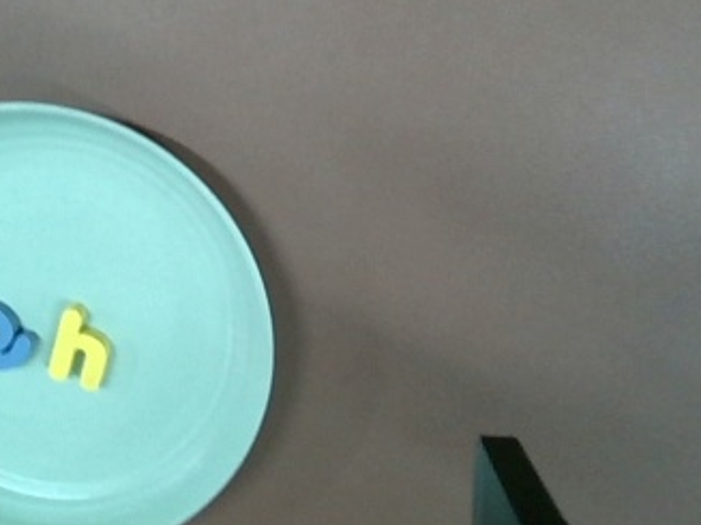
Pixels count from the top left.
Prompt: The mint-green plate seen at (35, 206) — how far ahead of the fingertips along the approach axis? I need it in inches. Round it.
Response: About 8 inches along the axis.

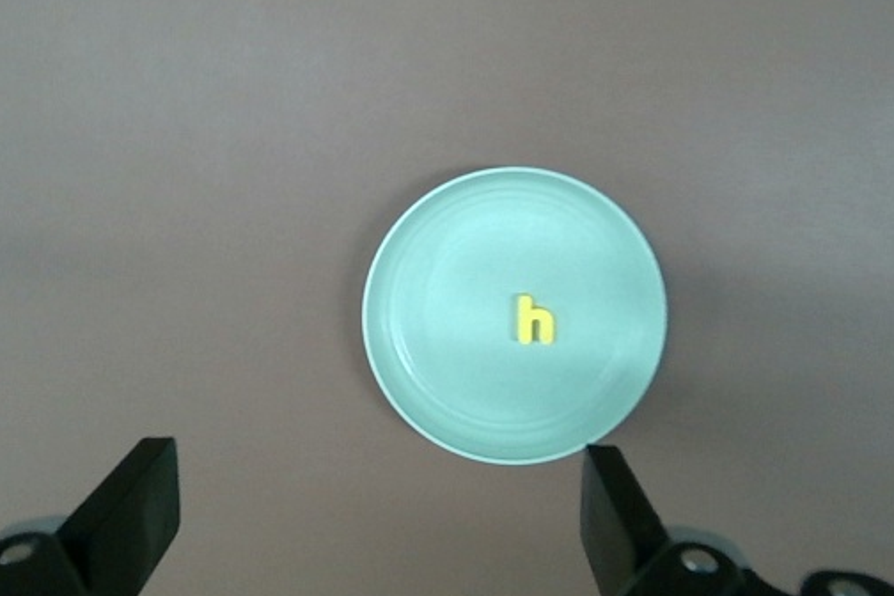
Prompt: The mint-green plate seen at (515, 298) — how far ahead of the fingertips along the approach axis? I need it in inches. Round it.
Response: About 12 inches along the axis.

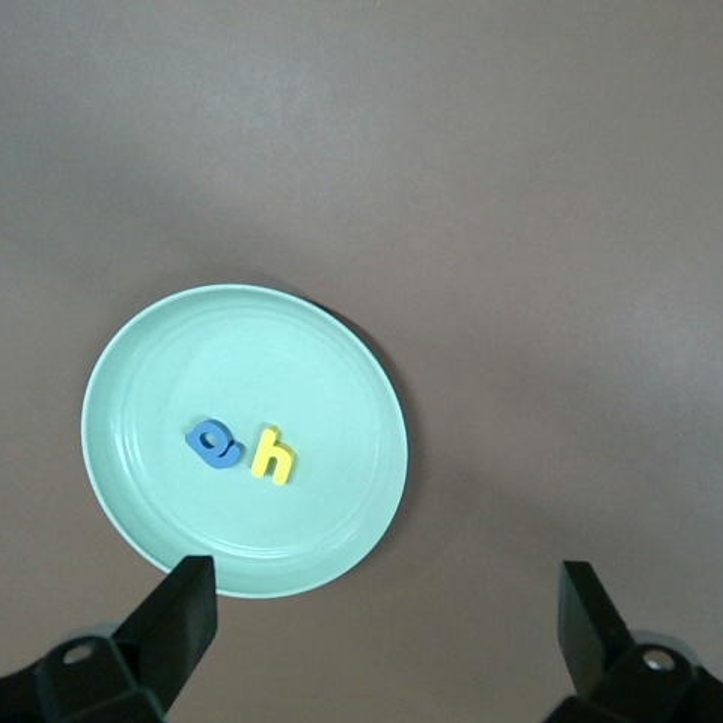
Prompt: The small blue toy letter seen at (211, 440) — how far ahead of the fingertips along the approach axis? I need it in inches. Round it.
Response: About 8 inches along the axis.

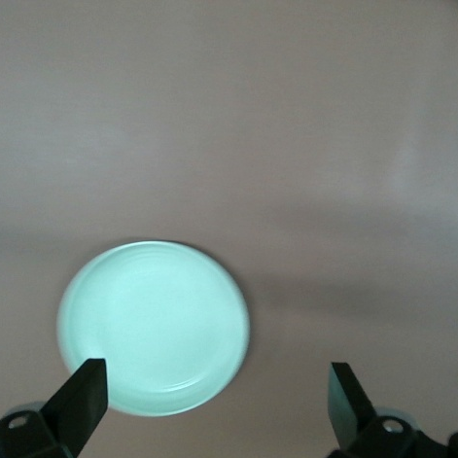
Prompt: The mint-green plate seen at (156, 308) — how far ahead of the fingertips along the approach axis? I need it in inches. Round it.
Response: About 10 inches along the axis.

